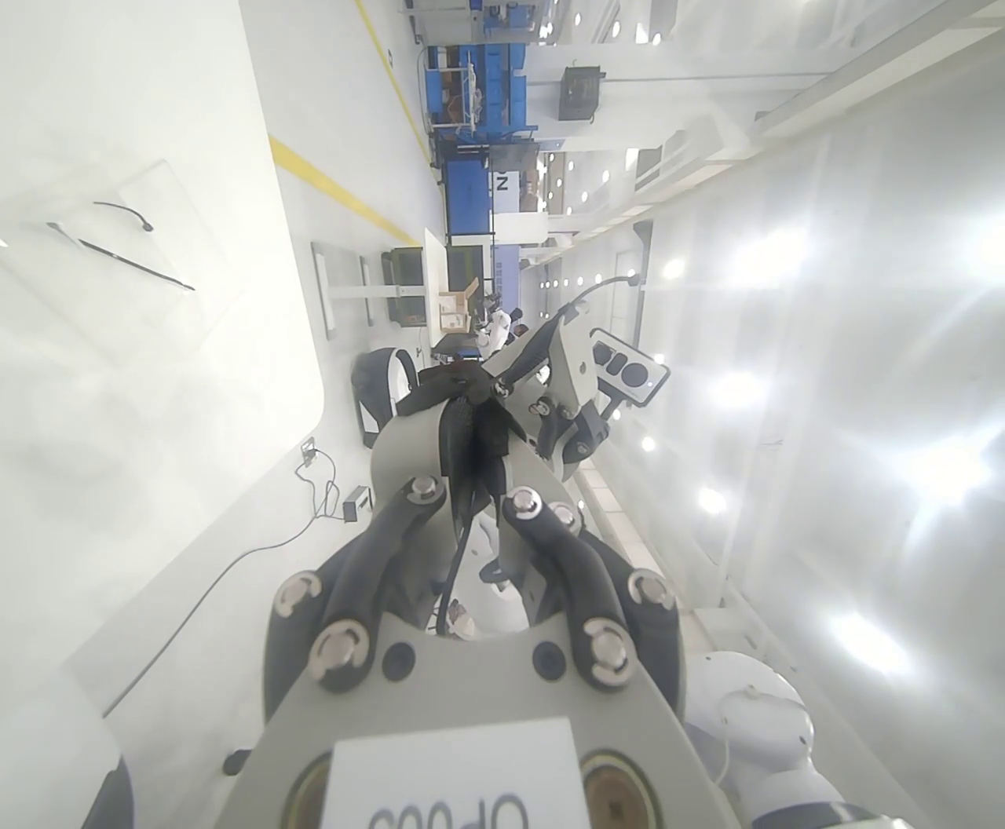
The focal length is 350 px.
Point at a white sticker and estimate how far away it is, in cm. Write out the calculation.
Location: (514, 776)
Endpoints: (330, 773), (579, 773)
Size in pixels = 579 - 330 = 249 px
Actual size ≈ 3.3 cm
Depth = focal length × actual size / size in pixels = 350 × 3.3 / 249 = 4.6 cm
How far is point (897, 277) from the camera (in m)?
2.899
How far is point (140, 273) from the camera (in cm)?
24.6
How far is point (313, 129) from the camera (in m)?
1.869
